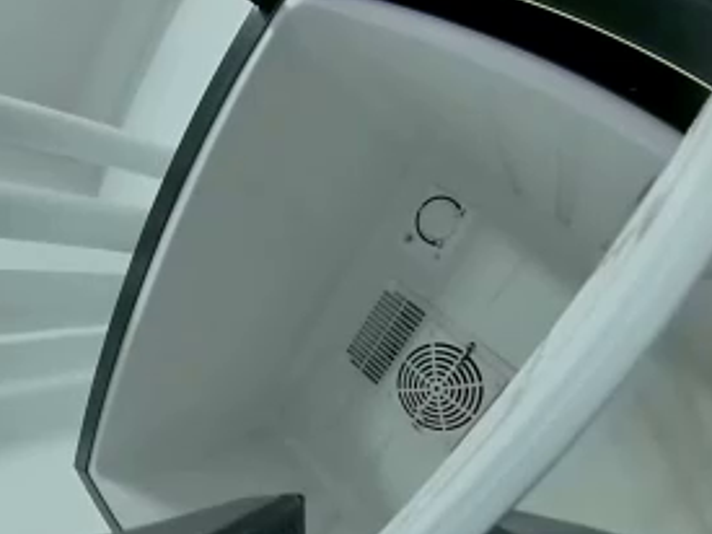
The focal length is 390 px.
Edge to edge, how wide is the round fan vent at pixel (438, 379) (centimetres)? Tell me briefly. The real-world width of the round fan vent at pixel (438, 379) is close to 7.6 centimetres.
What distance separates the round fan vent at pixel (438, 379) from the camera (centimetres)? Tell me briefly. The round fan vent at pixel (438, 379) lies at roughly 34.3 centimetres from the camera.
